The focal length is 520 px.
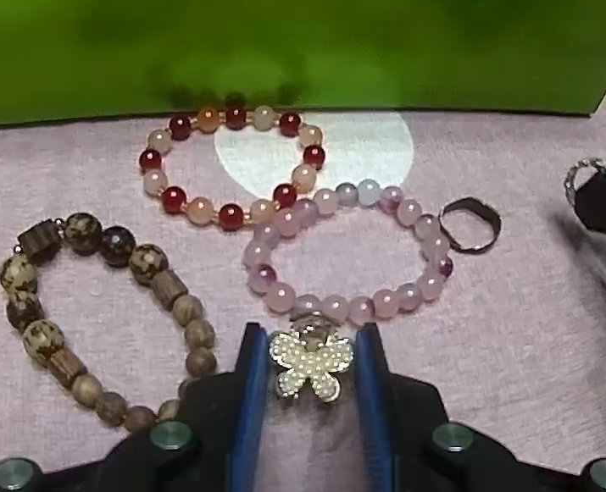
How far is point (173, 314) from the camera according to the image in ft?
0.450

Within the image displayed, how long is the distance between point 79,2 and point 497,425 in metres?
0.174

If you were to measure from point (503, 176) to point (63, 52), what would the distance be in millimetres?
163

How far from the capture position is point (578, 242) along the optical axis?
17.0 centimetres

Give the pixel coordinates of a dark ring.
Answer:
(470, 225)

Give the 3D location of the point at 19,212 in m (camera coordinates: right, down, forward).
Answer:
(-0.093, -0.010, 0.153)

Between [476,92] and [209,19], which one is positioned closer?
[209,19]

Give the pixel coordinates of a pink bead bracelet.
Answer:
[263,274]

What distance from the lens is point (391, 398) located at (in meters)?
0.095

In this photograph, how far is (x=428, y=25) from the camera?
163 mm

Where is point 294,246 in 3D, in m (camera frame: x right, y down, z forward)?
(-0.003, 0.000, 0.158)

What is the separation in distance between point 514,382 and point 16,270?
145 millimetres

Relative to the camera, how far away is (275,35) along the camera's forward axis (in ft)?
0.524

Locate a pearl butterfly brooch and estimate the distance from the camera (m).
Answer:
[311, 367], 0.129 m

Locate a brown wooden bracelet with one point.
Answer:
(42, 338)

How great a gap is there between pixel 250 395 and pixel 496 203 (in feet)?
0.391

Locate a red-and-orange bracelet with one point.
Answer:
[150, 157]

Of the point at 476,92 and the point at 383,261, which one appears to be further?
the point at 476,92

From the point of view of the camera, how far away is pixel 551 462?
0.125 m

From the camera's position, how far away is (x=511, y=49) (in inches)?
6.90

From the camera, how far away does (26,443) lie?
0.114 m

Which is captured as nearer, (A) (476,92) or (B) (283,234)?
(B) (283,234)
